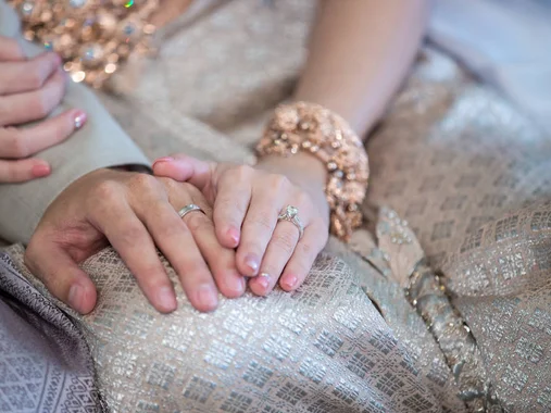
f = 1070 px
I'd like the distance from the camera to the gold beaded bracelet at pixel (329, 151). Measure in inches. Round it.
23 in.
